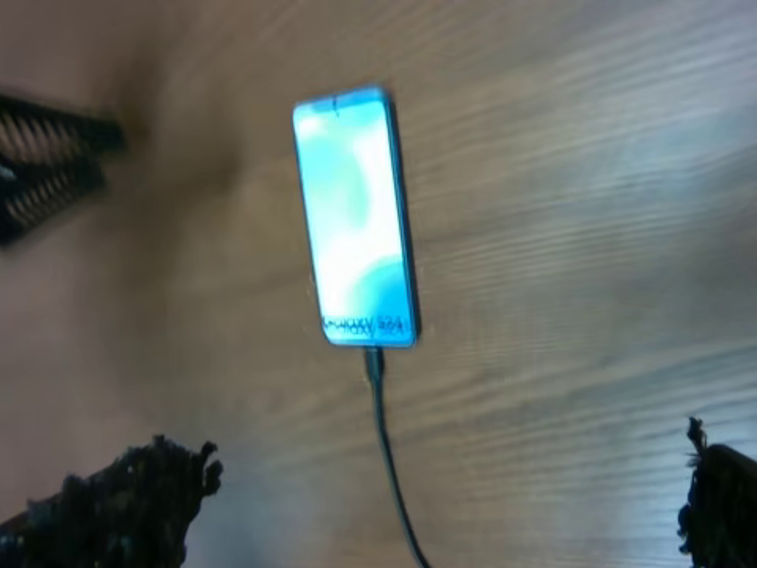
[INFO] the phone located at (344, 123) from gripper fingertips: 27 centimeters
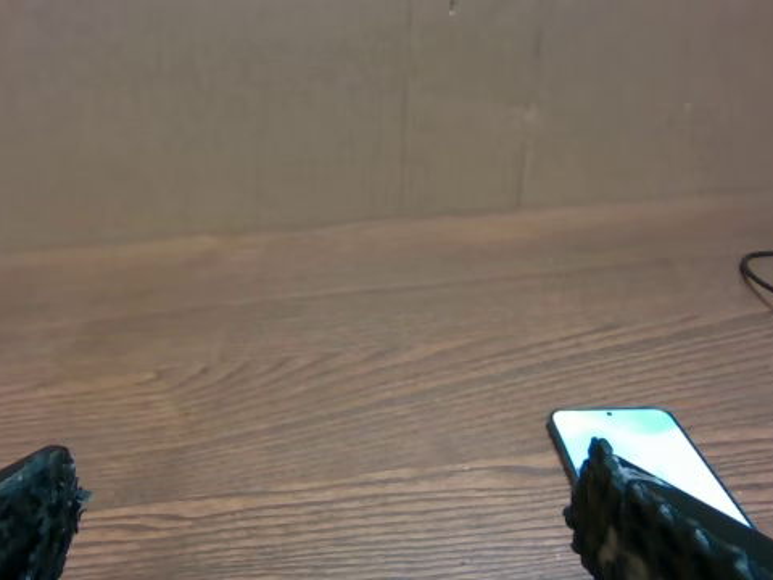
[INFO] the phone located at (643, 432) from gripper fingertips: 29 centimeters
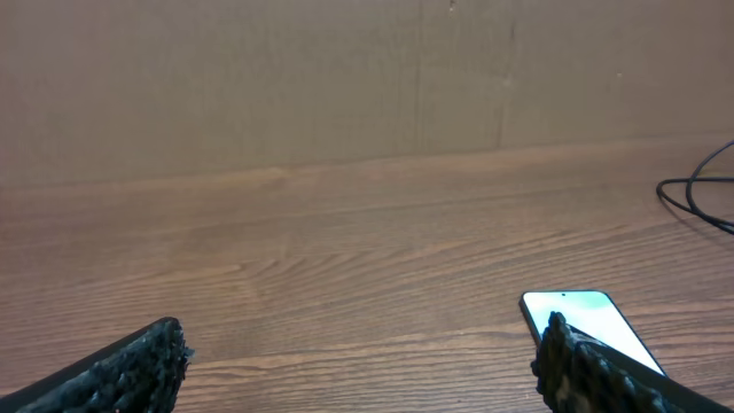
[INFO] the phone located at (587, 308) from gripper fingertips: 29 centimeters
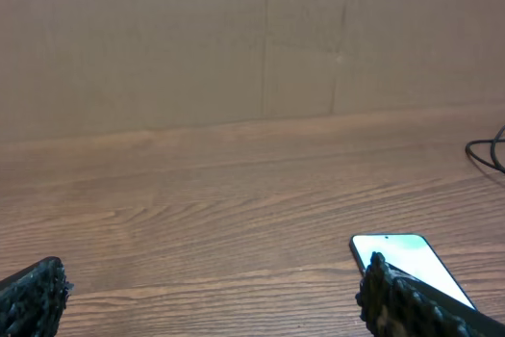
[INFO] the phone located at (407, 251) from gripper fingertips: 29 centimeters
